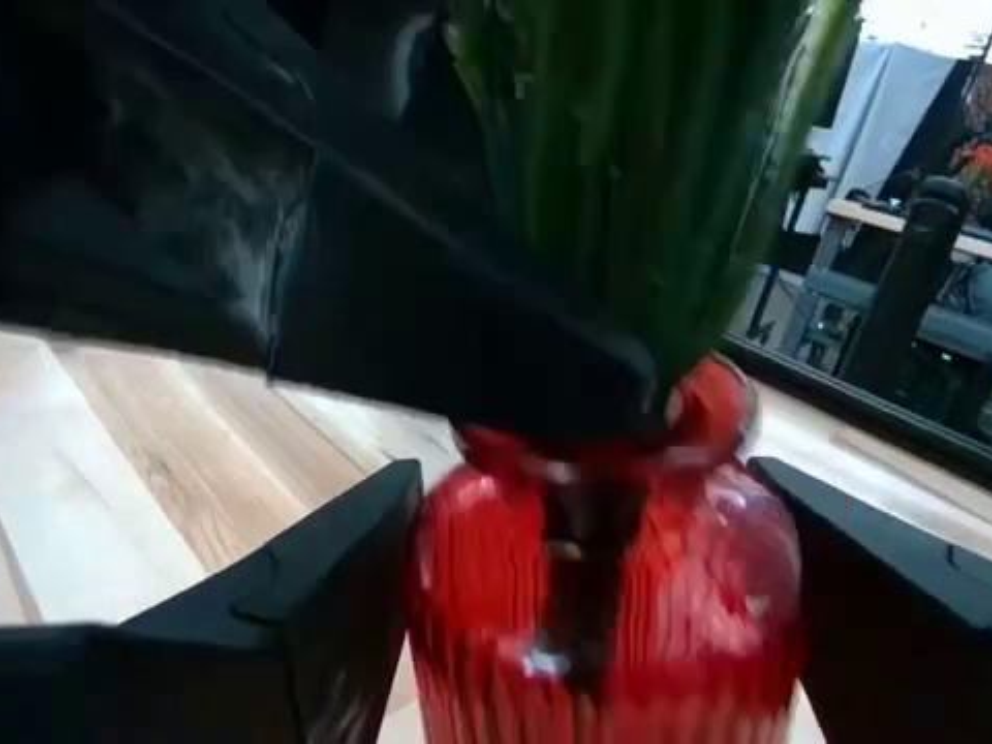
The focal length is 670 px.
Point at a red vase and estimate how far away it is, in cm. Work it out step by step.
Position in the image: (604, 561)
Opposite edges: (409, 560), (796, 550)
Apparent size = √((796 - 409)² + (560 - 550)²) = 387 px
Real size ≈ 4.6 cm
Distance from the camera = focal length · real size / apparent size = 670 · 4.6 / 387 = 8.0 cm
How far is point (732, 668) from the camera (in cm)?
7.4
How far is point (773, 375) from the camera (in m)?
0.506
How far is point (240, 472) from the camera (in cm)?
27.0
